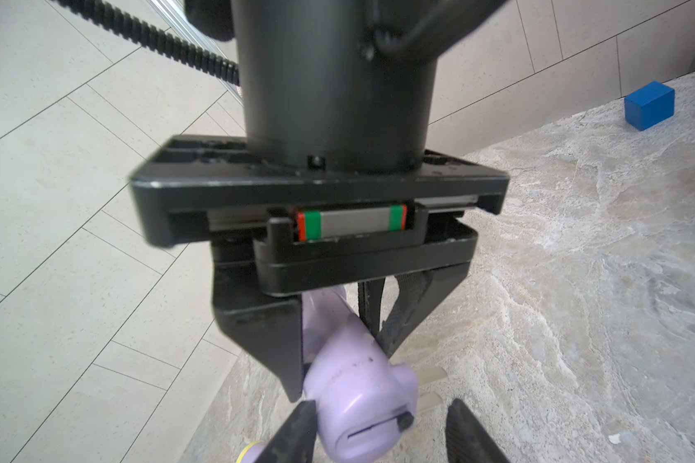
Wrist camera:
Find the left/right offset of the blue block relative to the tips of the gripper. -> right by 28 cm
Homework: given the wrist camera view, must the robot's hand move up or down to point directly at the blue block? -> up
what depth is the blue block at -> roughly 29 cm
